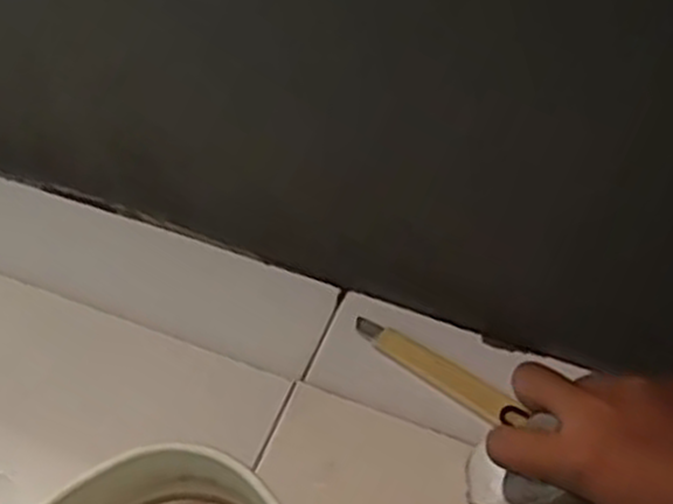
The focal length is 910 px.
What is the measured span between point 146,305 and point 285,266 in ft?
0.305

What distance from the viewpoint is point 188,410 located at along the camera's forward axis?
540 mm

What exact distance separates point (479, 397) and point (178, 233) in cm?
23.1

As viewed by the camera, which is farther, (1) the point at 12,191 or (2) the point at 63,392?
(1) the point at 12,191

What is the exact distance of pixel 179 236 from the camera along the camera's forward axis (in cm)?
62.1

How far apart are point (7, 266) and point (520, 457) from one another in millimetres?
364

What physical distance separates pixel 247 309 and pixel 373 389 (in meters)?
0.097

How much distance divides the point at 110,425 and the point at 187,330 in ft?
0.239

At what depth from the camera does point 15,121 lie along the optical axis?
58.6 cm

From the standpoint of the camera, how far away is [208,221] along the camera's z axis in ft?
1.948

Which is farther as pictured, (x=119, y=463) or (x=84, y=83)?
(x=84, y=83)

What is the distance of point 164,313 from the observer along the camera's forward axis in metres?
0.575

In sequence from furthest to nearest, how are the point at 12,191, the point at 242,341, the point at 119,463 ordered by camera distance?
the point at 12,191 > the point at 242,341 > the point at 119,463

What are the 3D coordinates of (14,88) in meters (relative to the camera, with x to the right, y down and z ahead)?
(-0.196, -0.100, 0.555)

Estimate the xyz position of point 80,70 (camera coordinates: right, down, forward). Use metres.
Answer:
(-0.143, -0.101, 0.509)

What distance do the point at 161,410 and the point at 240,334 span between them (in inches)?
2.63

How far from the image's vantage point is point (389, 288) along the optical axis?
579 millimetres

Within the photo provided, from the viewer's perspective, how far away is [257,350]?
560mm

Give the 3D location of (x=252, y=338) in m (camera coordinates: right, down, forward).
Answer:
(-0.052, 0.054, 0.566)

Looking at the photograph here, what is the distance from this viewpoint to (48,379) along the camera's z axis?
55.4cm

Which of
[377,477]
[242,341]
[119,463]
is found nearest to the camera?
[119,463]

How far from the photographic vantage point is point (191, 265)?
604 mm

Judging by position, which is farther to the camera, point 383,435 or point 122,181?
point 122,181
